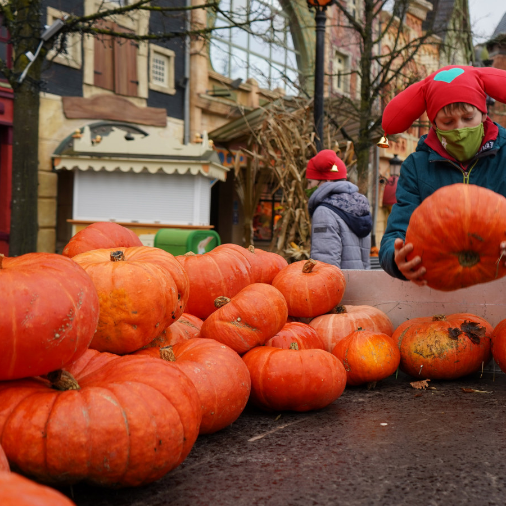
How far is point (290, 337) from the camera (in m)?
3.100
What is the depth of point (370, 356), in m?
2.883
